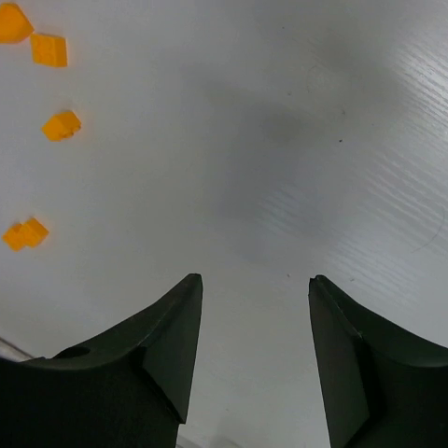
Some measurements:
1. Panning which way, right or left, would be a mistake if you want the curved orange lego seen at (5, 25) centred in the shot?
right
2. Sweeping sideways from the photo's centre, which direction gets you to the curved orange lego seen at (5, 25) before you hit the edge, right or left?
left
